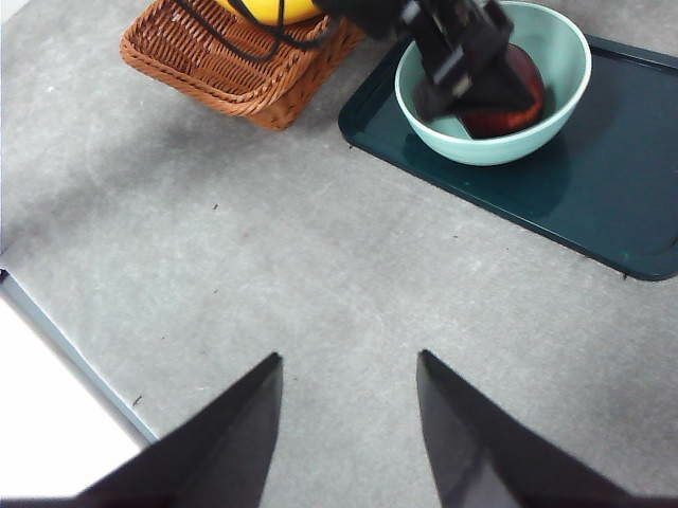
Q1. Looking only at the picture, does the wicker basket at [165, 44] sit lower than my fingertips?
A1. No

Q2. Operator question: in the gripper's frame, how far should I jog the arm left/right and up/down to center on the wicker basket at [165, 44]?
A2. Left by 16.8 cm / up by 9.1 cm

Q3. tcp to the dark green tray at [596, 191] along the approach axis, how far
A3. 20.0 cm

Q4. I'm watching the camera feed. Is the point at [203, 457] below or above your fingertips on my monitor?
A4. Below

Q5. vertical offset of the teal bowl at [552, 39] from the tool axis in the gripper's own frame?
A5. Up by 8.8 cm

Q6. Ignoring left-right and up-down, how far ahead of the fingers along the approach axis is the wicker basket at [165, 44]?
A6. 38.2 cm

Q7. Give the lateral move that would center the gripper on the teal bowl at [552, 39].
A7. Right by 13.3 cm

